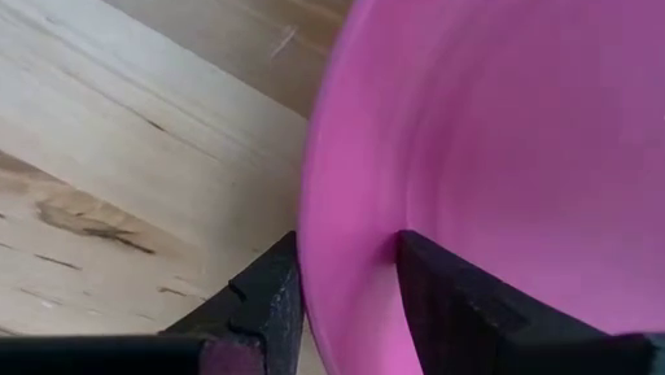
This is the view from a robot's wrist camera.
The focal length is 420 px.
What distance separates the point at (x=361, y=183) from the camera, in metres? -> 0.096
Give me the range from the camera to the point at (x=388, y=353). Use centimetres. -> 10.6
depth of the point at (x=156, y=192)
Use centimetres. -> 10.7
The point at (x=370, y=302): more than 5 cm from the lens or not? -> yes
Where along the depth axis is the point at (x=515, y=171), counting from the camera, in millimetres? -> 109
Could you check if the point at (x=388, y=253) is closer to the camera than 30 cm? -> yes
